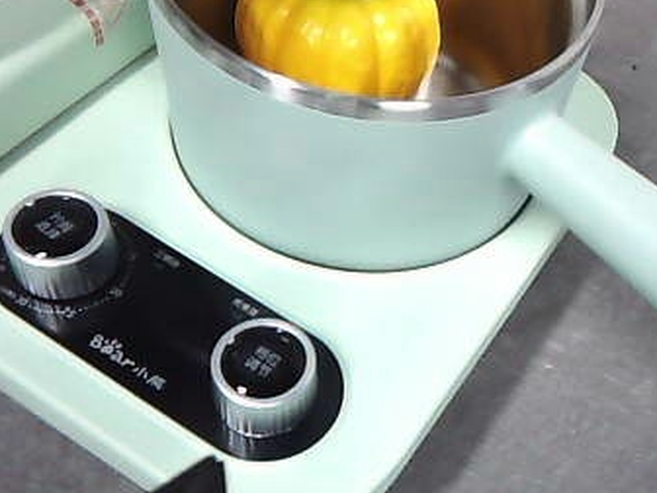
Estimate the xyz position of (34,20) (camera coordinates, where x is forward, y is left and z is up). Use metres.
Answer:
(0.344, 0.106, 0.082)

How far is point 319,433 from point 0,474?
12.6 cm

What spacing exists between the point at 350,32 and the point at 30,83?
117mm

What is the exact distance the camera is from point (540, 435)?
13.84 inches

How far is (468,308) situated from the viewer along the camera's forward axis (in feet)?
1.052

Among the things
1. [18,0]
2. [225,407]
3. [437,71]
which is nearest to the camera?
[225,407]

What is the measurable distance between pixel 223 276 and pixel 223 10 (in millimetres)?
108

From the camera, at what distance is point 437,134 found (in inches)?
10.62

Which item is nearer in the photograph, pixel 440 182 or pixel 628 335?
pixel 440 182

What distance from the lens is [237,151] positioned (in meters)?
0.301

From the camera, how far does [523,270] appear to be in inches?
13.09

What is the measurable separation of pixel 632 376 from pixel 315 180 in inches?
6.87

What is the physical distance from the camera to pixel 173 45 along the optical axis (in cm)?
29.2

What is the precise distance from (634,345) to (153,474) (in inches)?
8.47

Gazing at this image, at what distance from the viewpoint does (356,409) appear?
11.58 inches

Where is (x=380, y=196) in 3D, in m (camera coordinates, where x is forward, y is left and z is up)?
(0.294, -0.017, 0.017)

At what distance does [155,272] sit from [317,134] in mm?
86

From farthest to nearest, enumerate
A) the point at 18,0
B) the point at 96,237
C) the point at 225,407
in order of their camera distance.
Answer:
1. the point at 18,0
2. the point at 96,237
3. the point at 225,407

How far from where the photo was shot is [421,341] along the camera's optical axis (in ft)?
1.022

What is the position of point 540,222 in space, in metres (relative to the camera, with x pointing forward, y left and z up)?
(0.346, -0.085, 0.010)

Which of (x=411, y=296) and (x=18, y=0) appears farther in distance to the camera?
(x=18, y=0)

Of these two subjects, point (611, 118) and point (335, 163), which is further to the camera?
point (611, 118)

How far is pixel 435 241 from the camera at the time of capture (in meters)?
0.320
